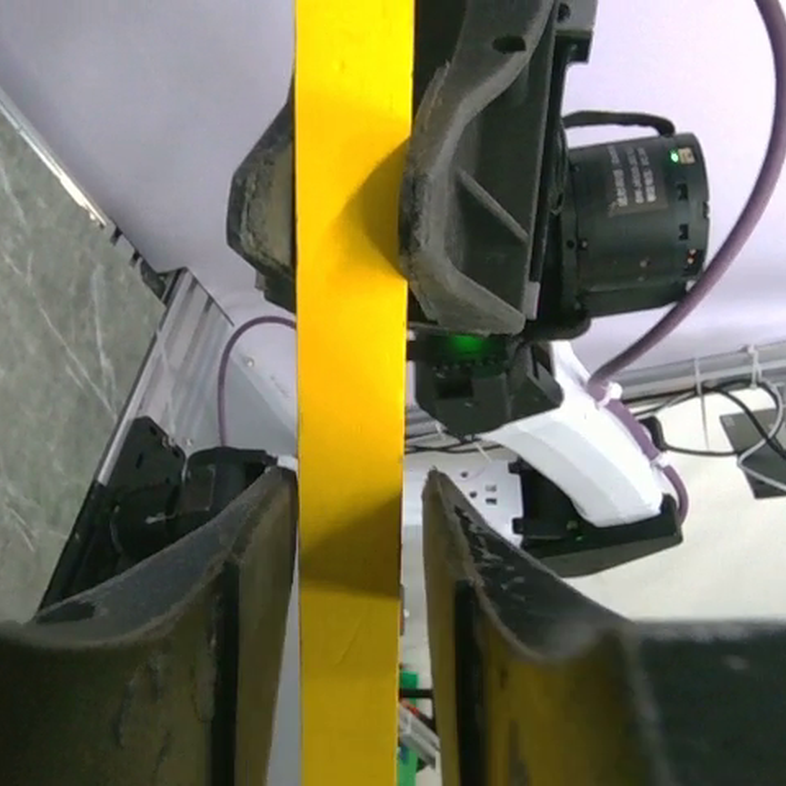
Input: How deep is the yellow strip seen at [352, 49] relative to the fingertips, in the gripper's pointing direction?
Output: about 3.8 centimeters
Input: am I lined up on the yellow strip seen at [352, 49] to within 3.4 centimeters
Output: no
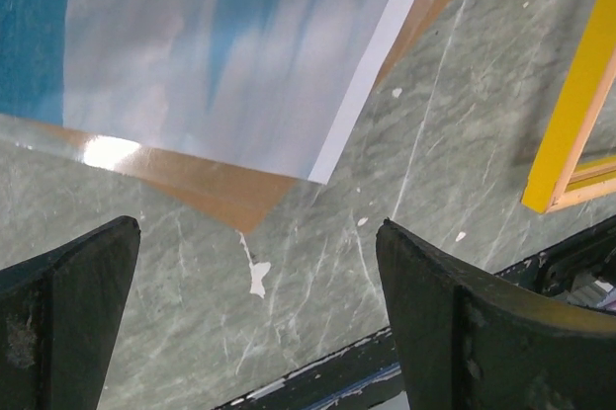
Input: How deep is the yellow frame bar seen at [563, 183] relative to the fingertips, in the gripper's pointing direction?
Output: about 10.9 centimeters
